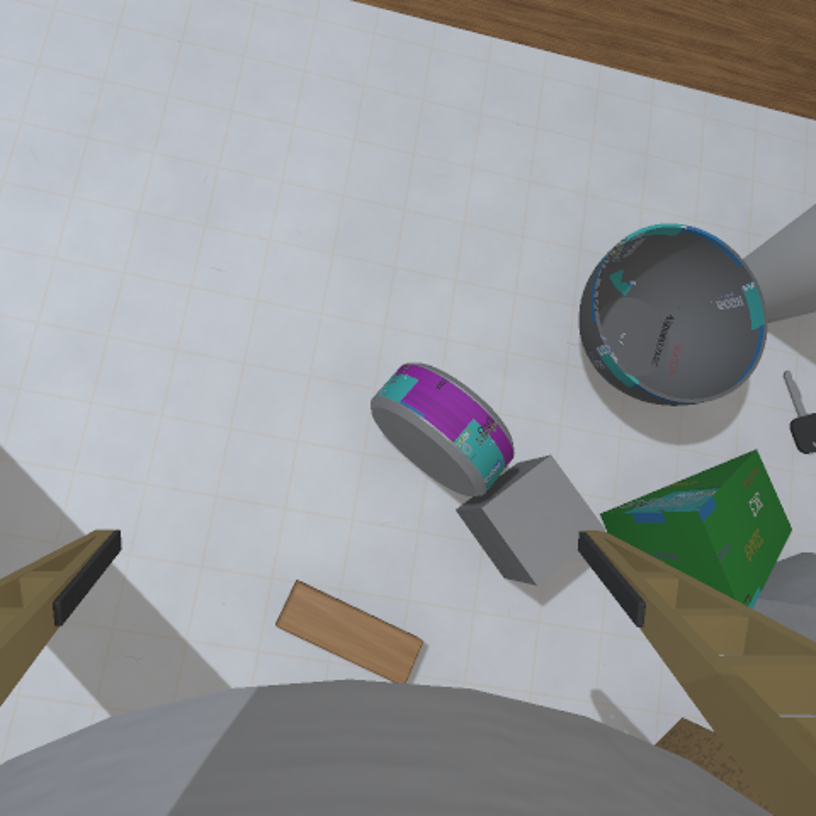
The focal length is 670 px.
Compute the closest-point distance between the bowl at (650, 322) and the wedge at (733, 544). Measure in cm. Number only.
4.7

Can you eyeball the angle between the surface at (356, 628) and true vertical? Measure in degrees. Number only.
90

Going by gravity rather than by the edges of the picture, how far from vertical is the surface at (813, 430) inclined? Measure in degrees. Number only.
90

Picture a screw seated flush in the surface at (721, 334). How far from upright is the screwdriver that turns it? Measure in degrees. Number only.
66

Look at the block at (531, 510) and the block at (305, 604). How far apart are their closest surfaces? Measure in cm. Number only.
6.6

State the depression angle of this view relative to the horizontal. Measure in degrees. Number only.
74

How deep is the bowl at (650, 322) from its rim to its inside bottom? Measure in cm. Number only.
5.7

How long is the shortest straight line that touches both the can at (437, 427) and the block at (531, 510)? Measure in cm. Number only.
0.4

